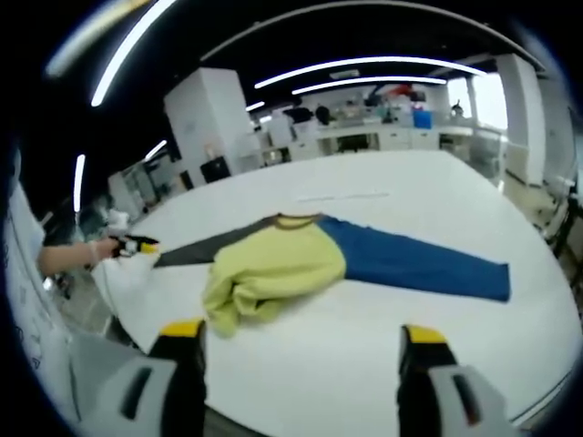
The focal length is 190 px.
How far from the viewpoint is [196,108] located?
2142 mm

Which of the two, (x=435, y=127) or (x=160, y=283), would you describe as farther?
(x=435, y=127)

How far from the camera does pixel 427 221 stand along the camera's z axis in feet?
1.18

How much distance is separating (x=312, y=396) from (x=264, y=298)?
0.15 metres

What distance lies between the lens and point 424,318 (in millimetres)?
200

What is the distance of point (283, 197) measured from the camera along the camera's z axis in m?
0.68

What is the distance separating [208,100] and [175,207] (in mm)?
2057

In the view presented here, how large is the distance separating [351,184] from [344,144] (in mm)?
2848

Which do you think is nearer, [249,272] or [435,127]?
[249,272]

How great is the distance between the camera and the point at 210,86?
2.01 metres

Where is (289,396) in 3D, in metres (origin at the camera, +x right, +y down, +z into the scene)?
(-0.013, 0.188, 0.166)

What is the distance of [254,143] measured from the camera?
248.9 centimetres

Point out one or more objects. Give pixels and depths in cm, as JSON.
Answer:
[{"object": "black sleeve", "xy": [196, 250], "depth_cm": 51.4}, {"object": "white table", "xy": [392, 364], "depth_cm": 16.8}, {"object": "white pillar", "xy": [215, 123], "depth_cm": 225.6}, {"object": "thin pale strip", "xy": [342, 196], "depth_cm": 56.1}, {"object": "blue sleeve", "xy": [420, 264], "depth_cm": 27.3}]

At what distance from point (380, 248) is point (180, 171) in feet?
11.95

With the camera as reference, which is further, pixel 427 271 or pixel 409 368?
pixel 427 271

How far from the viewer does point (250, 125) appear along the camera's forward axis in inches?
116.86

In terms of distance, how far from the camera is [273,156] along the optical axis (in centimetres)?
359.3

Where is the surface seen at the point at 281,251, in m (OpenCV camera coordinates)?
(-0.038, 0.032, 0.401)
